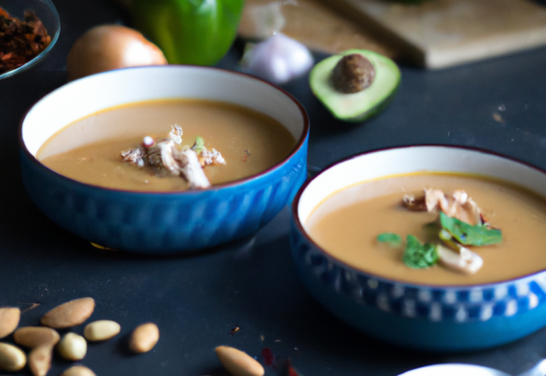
Q: Which is the bigger of the two objects in reality, the green herb garnish at [470, 232] or the blue ceramic bowl at [160, 209]?
A: The blue ceramic bowl is the bigger object.
Q: Along its longest axis, how long is the scattered nut at [69, 314]? Answer in inches.
A: Estimated 1.1 inches.
Q: how far away is the scattered nut at [69, 314] from the camera in this shot
Answer in inches.
A: Estimated at 18.8 inches.
Q: So how far is the halved avocado at [359, 98] from the scattered nut at [69, 314]? Answer in inches.
A: roughly 10.8 inches
Q: For a 0.9 inches opening, is the scattered nut at [69, 314] narrow enough? Return a boolean.
A: True
